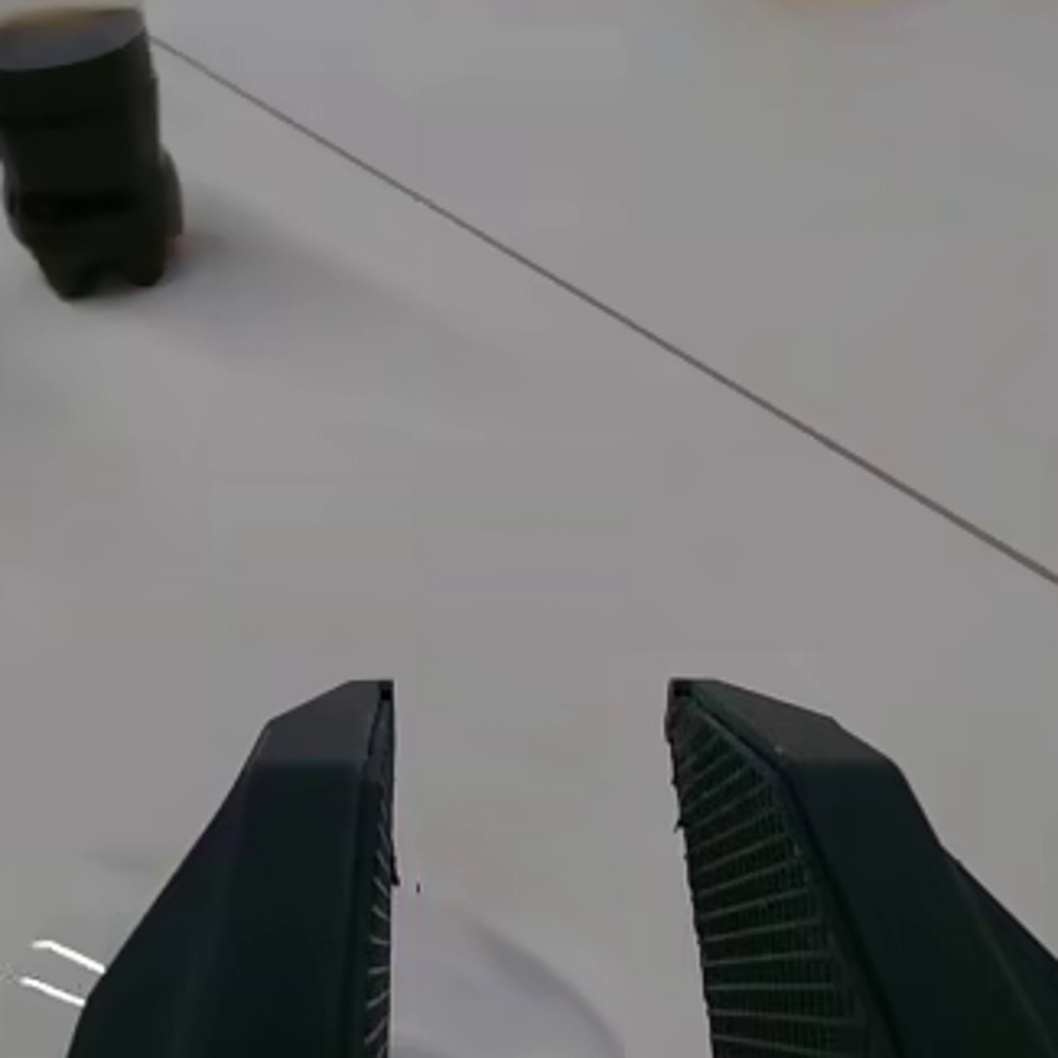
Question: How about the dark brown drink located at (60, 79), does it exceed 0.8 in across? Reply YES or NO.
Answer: YES.

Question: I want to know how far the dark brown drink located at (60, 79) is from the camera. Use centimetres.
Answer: 38.5 cm.

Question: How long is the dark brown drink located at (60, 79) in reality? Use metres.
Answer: 0.084 m.

